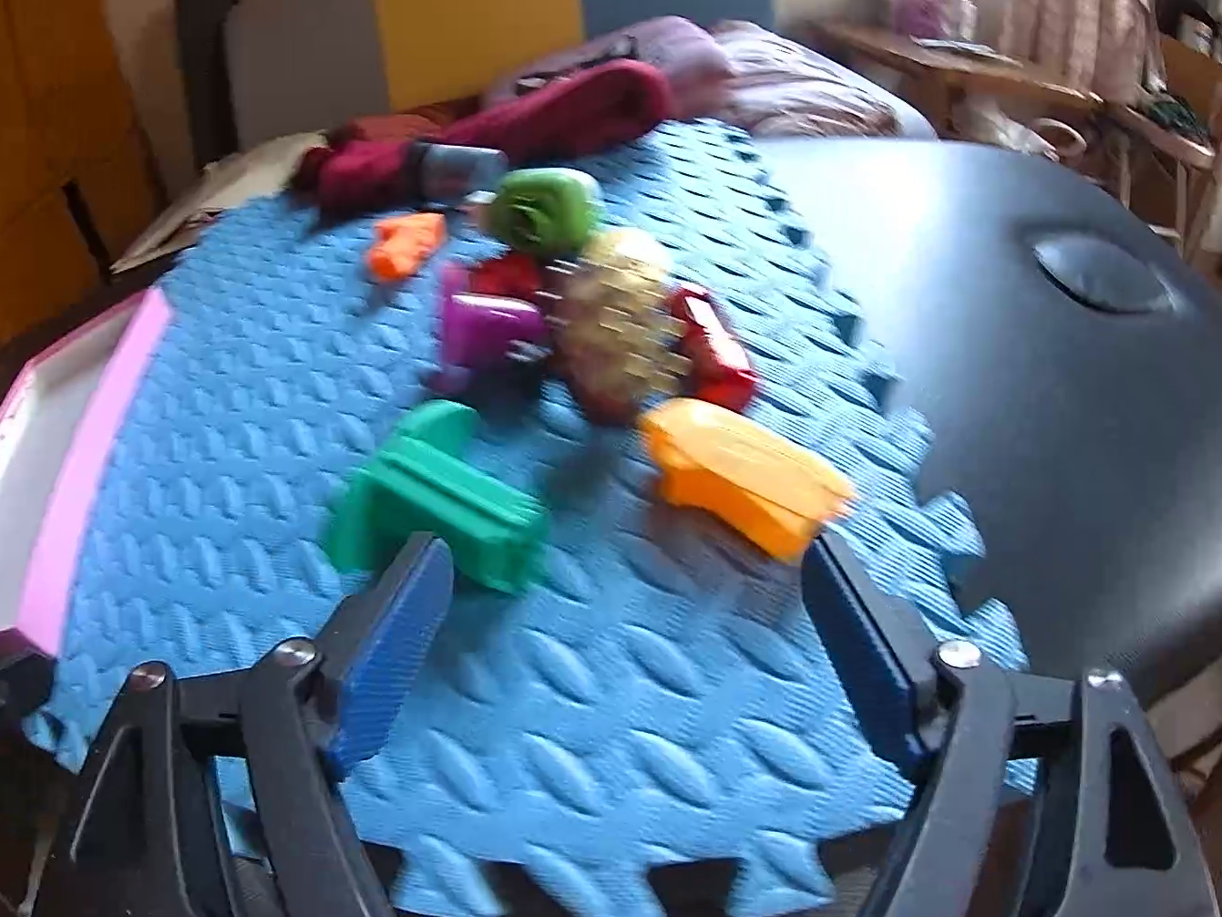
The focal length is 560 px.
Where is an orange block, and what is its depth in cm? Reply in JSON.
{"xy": [743, 479], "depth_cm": 17.0}
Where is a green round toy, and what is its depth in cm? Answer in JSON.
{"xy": [542, 210], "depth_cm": 28.6}
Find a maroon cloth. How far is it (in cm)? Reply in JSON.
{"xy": [565, 114], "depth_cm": 40.5}
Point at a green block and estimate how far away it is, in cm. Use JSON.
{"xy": [437, 488], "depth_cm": 16.5}
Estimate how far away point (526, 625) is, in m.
0.166
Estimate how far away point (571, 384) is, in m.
0.195
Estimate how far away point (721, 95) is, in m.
0.605
